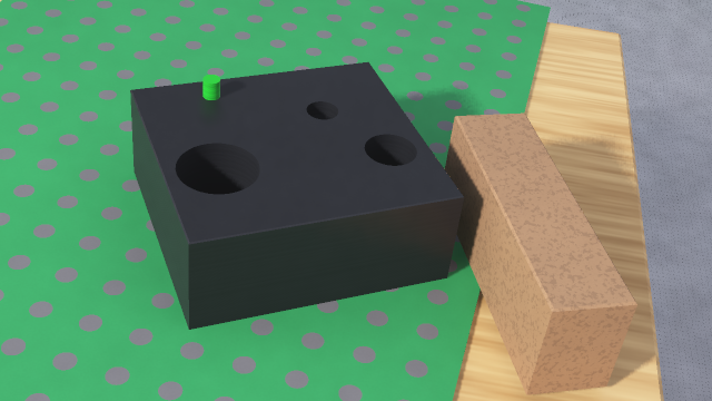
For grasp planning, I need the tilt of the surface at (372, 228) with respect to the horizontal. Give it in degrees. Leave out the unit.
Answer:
90
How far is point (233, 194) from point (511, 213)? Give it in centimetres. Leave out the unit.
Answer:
10.4
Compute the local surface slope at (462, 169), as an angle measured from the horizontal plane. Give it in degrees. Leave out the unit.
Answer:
90
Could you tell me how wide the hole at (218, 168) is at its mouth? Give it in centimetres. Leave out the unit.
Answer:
3.2
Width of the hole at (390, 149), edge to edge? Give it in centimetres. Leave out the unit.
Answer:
2.1
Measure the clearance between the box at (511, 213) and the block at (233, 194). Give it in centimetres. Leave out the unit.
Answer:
1.1
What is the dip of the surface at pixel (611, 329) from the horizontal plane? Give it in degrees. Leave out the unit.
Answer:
90
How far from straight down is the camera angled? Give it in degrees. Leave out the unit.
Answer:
51
